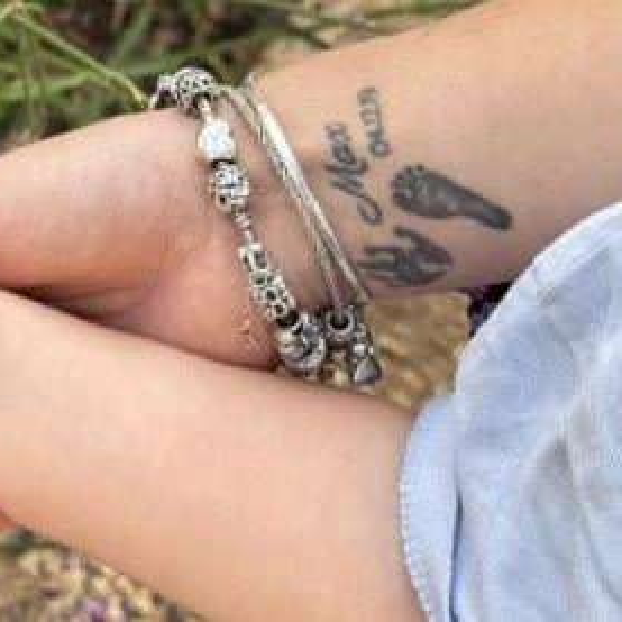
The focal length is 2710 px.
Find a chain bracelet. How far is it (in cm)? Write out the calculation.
Location: (259, 270)
Opposite edges: (194, 68), (353, 382)
Size in the image = sqrt((353 - 194)^2 + (382 - 68)^2) = 352 px
Actual size: about 7.3 cm
Distance from the camera = focal length * actual size / size in the image = 2710 * 7.3 / 352 = 56.2 cm
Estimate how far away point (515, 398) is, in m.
0.502
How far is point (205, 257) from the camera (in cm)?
56.9
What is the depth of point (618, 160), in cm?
53.8
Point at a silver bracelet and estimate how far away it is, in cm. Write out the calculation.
Location: (234, 205)
Opposite edges: (180, 70), (313, 376)
Size in the image = sqrt((313 - 180)^2 + (376 - 70)^2) = 334 px
Actual size: about 6.9 cm
Distance from the camera = focal length * actual size / size in the image = 2710 * 6.9 / 334 = 56.0 cm
